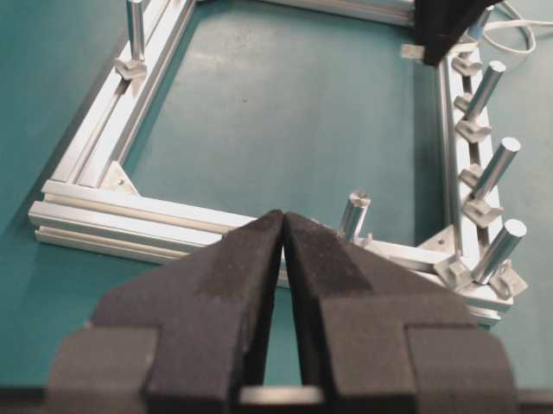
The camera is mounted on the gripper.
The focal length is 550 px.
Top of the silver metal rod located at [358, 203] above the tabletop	3.2 inches
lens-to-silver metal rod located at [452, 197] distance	15.9 inches
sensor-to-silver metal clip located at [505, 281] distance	13.4 inches
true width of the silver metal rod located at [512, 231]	0.5 inches
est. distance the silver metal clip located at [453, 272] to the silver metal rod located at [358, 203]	3.3 inches
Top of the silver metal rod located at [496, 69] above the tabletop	3.3 inches
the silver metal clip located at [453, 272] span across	0.7 inches
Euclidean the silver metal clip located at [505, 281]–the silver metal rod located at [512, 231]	2.0 inches
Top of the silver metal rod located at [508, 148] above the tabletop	3.3 inches
